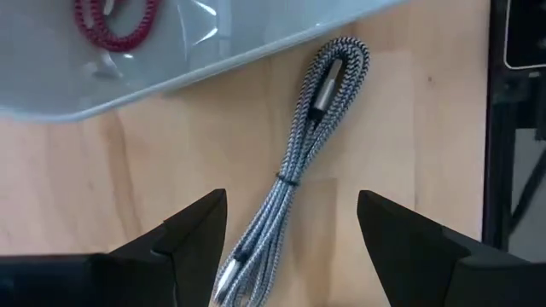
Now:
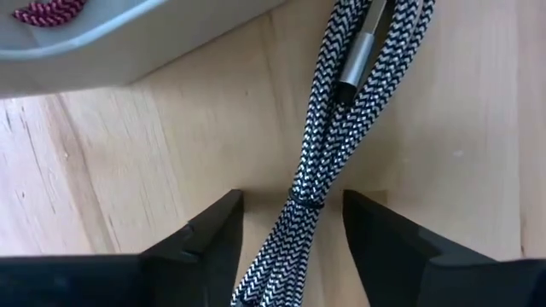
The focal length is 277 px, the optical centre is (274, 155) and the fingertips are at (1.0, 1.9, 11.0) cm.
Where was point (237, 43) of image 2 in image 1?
[247, 73]
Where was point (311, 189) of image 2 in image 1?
[293, 173]
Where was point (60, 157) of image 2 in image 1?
[105, 145]
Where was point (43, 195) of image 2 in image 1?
[86, 173]
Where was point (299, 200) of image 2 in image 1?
[285, 180]
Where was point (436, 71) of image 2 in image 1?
[371, 100]
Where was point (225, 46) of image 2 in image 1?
[238, 75]
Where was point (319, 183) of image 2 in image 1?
[298, 169]
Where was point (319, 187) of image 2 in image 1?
[298, 171]
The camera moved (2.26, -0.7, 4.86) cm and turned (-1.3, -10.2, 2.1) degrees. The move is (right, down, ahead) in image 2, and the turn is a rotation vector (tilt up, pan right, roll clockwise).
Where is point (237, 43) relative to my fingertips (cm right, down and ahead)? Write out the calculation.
Same point in image 1: (247, 73)
Lens distortion: small
Without the rotation = (247, 73) rotated by (1.3, 10.2, -2.1) degrees = (293, 66)
Disparity in x = 293 − 237 = 56 px
Pixels from centre = 293 − 274 = 19 px
Depth = (focal length × move right − pixels from centre × move ahead) ÷ disparity = (277 × 2.26 − 19 × 4.86) ÷ 56 = (626.02 − 92.34) ÷ 56 = 533.68 ÷ 56 = 9.5 cm
Right of the camera = (x − centre x) × depth ÷ focal length = (237 − 274) × 9.5 ÷ 277 = -1.3 cm
Down from the camera = (y − centre y) × depth ÷ focal length = (43 − 155) × 9.5 ÷ 277 = -3.8 cm
From the fingertips = (right, down, depth) − fingertips = (-1.3, -3.8, 9.5) − (1.0, 1.9, 11.0) = (-2.3, -5.7, -1.5) cm
Between the fingers? no
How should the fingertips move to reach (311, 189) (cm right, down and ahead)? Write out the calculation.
Same point in image 1: (293, 173)
Lens distortion: small
Without the rotation = (293, 173) rotated by (1.3, 10.2, -2.1) degrees = (344, 165)
Disparity in x = 344 − 311 = 33 px
Pixels from centre = 344 − 274 = 70 px
Depth = (focal length × move right − pixels from centre × move ahead) ÷ disparity = (277 × 2.26 − 70 × 4.86) ÷ 33 = (626.02 − 340.2) ÷ 33 = 285.82 ÷ 33 = 8.7 cm
Right of the camera = (x − centre x) × depth ÷ focal length = (311 − 274) × 8.7 ÷ 277 = 1.2 cm
Down from the camera = (y − centre y) × depth ÷ focal length = (189 − 155) × 8.7 ÷ 277 = 1.1 cm
From the fingertips = (right, down, depth) − fingertips = (1.2, 1.1, 8.7) − (1.0, 1.9, 11.0) = (0.2, -0.8, -2.3) cm
Between the fingers? maybe
